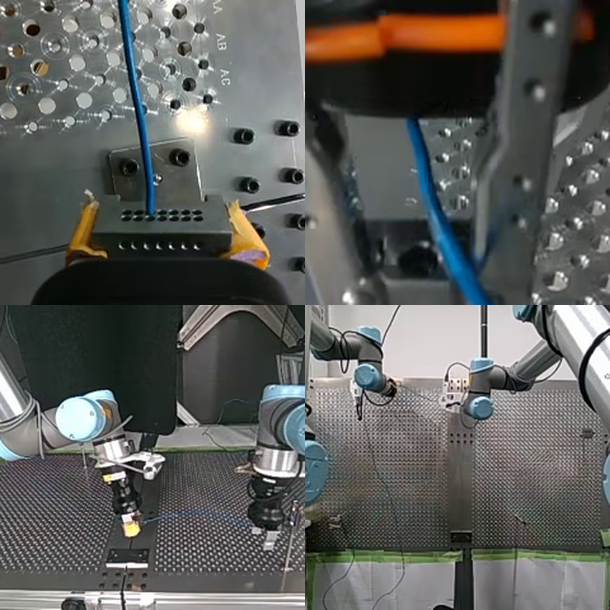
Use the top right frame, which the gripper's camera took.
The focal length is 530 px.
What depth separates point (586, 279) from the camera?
21.7 centimetres

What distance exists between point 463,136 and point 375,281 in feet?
0.69

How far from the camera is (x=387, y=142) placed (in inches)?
10.99

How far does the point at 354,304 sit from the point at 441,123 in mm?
217

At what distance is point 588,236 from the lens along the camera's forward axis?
23.3 centimetres

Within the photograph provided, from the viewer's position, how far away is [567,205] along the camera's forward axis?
24.6 centimetres

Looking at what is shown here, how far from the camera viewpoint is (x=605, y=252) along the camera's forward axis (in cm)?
22.7

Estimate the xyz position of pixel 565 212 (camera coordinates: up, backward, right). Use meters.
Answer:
(-0.027, -0.243, 0.048)

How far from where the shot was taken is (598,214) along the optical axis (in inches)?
9.67

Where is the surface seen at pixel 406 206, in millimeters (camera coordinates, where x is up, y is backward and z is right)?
(-26, -246, -24)

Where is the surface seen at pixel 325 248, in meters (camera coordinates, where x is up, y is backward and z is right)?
(-0.013, -0.067, -0.017)

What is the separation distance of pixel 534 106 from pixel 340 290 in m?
0.04

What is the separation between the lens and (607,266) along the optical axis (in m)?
0.22

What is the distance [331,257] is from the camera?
0.225 ft

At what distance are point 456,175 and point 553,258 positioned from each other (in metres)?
0.07

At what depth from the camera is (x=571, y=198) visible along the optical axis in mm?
249
